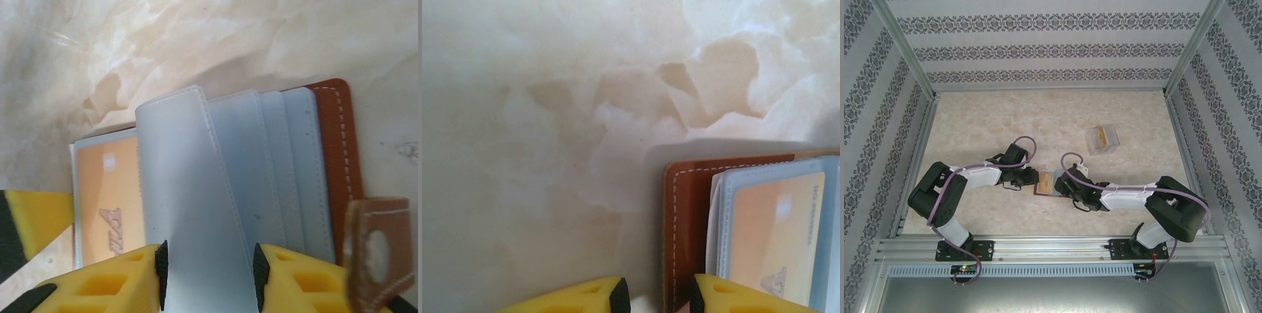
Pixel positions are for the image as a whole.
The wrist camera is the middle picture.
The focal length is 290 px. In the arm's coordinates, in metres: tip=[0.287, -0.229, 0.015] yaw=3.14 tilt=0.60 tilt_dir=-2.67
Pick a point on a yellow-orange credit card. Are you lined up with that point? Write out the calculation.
Yellow-orange credit card: at (777, 230)
Spot straight below the gripper: (657, 287)
Gap right in the image ≈ 0.043 m
Gap up in the image ≈ 0.015 m
Image right, in the arm's axes = (cos(yaw), sin(yaw)) = (cos(3.14), sin(3.14)) = (-1.000, 0.002)
Image up, in the arm's axes = (-sin(yaw), cos(yaw)) = (-0.002, -1.000)
Move = gap right × image right + gap up × image up = 0.043 × (-1.000, 0.002) + 0.015 × (-0.002, -1.000) = (-0.043, -0.015) m
Goal = tip + move = (0.287, -0.229) + (-0.043, -0.015) = (0.244, -0.244) m
Length of the move = √((-0.043)² + (-0.015)²) = 0.046 m
Lined up (within 0.02 m)? 0.046 ≥ 0.02, so no
